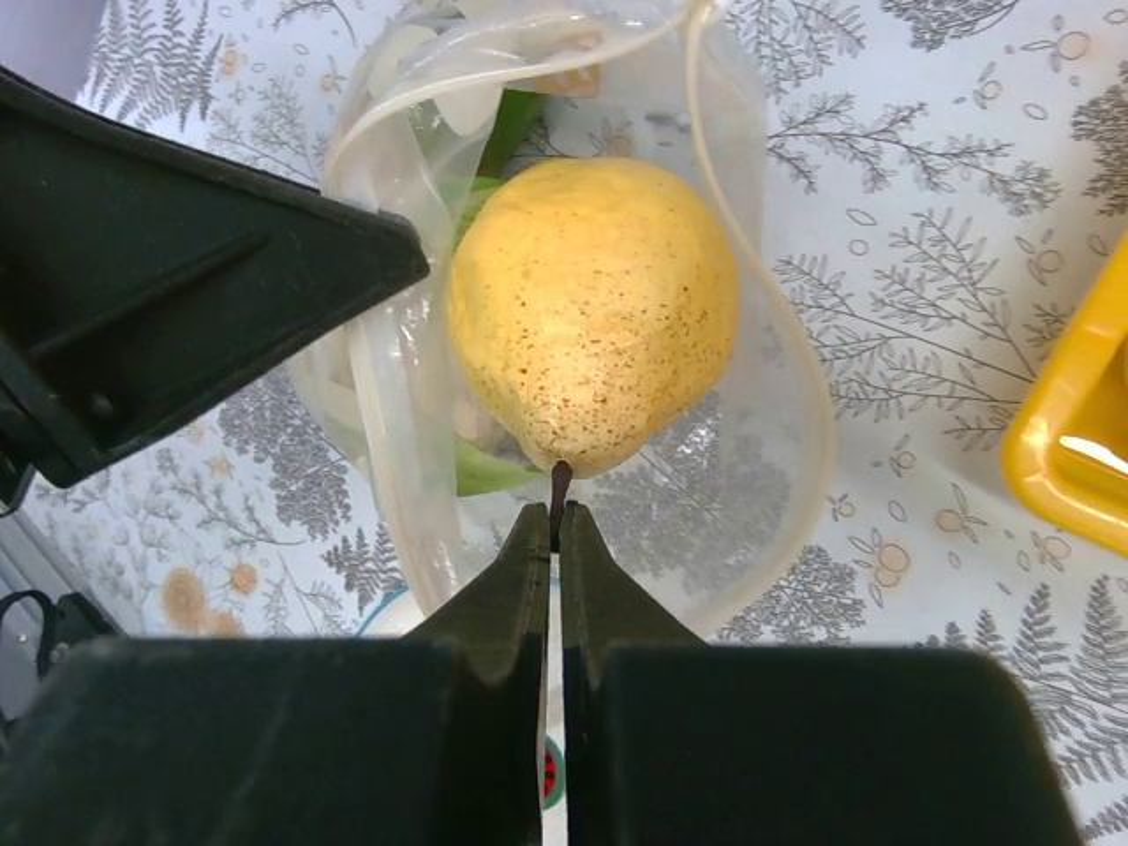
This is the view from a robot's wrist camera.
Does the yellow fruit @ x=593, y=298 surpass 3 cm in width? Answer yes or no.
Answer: Yes
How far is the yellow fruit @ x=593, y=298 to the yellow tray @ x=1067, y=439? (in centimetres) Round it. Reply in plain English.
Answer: About 14 cm.
